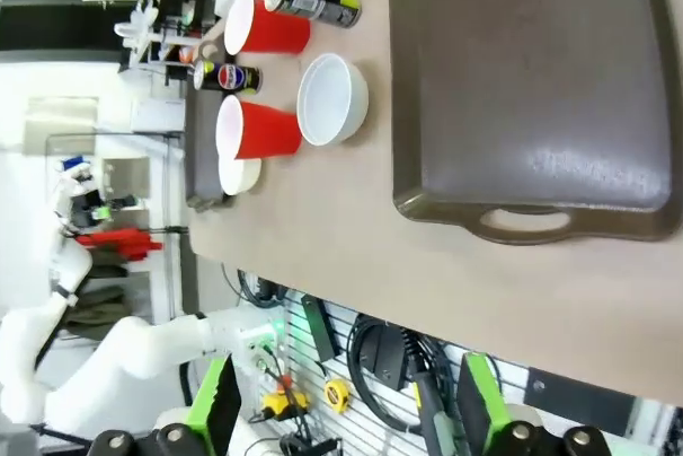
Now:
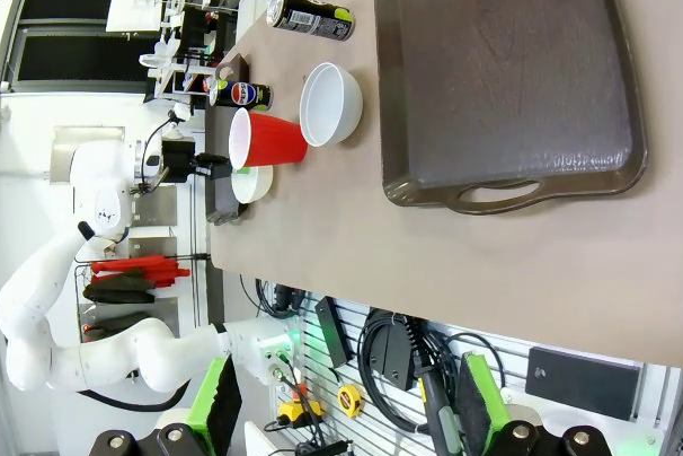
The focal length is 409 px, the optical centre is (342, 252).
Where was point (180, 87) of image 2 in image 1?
[156, 57]
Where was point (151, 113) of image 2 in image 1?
[126, 84]
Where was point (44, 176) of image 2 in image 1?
[17, 149]
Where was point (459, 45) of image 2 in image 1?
[485, 51]
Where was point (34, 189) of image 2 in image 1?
[7, 163]
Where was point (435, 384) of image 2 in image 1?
[430, 389]
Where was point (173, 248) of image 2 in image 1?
[145, 221]
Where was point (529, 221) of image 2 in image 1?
[552, 251]
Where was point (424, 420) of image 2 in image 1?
[416, 421]
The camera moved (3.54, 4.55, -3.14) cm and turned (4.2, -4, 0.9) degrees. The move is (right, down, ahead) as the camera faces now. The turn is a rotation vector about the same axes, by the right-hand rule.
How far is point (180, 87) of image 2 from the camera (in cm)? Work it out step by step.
In image 1: (156, 57)
Lens distortion: too large to triangulate
Depth by eye: about 375.9 cm
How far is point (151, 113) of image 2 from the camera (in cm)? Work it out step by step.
In image 1: (126, 84)
Lens distortion: too large to triangulate
Depth by eye: about 427.0 cm
